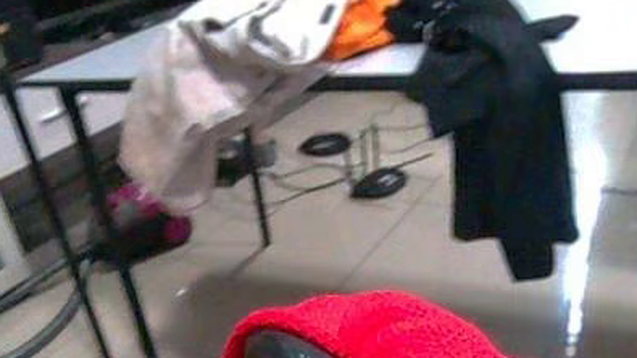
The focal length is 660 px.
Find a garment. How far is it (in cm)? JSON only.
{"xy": [241, 54], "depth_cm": 86.9}
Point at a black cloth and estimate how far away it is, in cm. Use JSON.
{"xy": [484, 83], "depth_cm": 79.5}
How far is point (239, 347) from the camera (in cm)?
9.7
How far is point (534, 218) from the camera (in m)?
0.838
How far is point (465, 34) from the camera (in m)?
0.838
